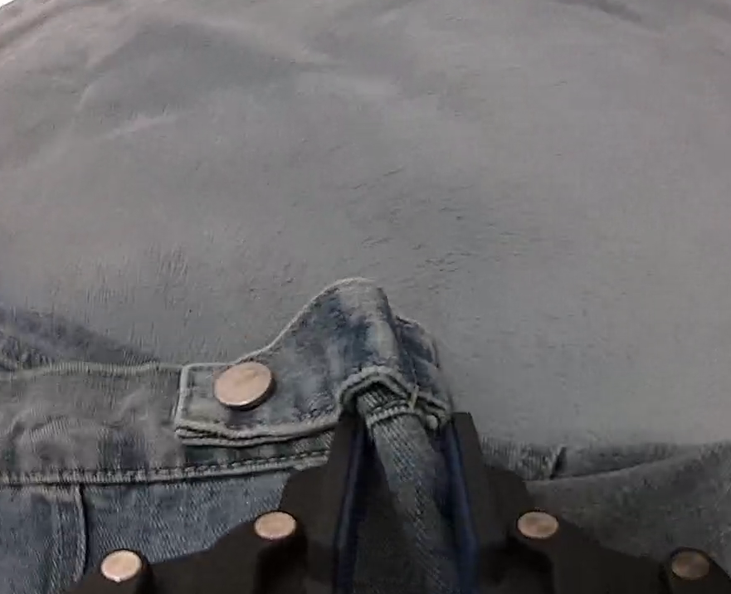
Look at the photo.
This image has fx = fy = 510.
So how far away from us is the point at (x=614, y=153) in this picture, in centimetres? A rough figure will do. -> Roughly 17 cm.
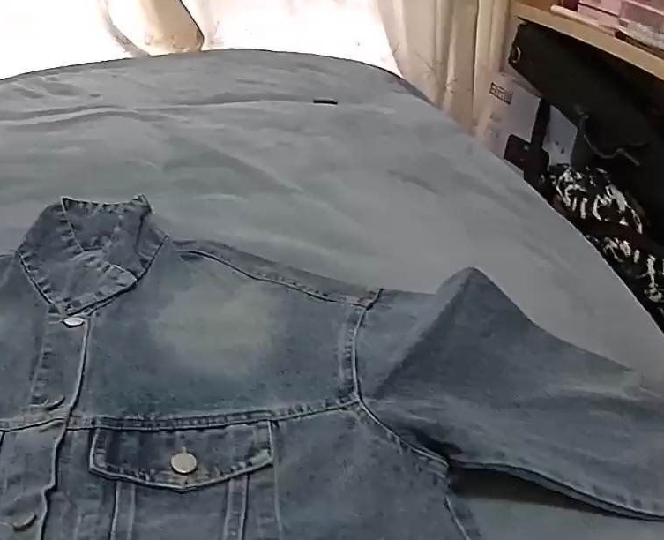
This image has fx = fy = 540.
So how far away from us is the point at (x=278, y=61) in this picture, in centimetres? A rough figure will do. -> Roughly 120 cm.
